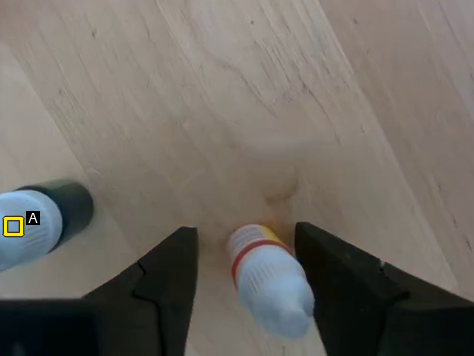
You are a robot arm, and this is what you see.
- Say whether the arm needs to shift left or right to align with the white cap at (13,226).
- Left, as far as I can tell.
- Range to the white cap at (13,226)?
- Close to 7.0cm.
